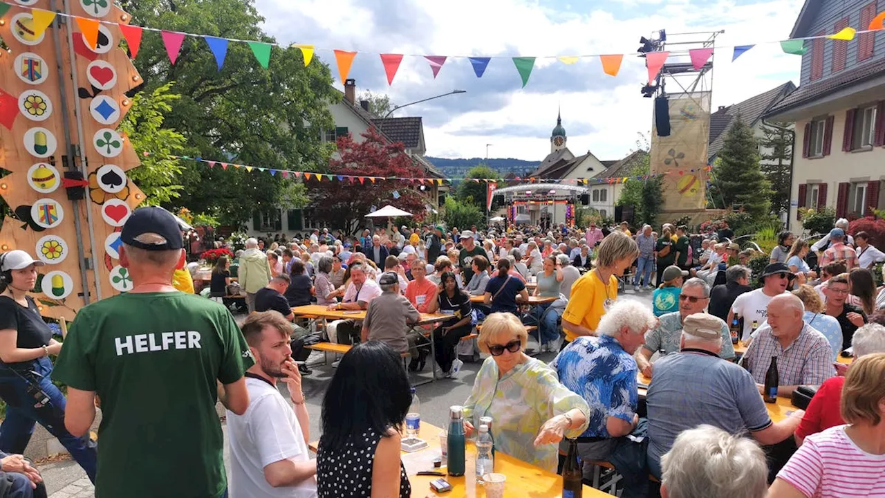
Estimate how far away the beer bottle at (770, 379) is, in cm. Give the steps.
Edge pixels: (774, 356), (769, 403)
Real span ≈ 33.2 cm
Apparent span = √((774 − 769)² + (403 − 356)²) = 47 px
Focal length ≈ 520 px
Distance = focal length × real span ÷ apparent span = 520 × 33.2 ÷ 47 = 367.3 cm
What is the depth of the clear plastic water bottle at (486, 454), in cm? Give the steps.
Edge pixels: (482, 418), (481, 481)
Real span ≈ 30.5 cm
Apparent span = √((482 − 481)² + (481 − 418)²) = 63 px
Distance = focal length × real span ÷ apparent span = 520 × 30.5 ÷ 63 = 251.7 cm
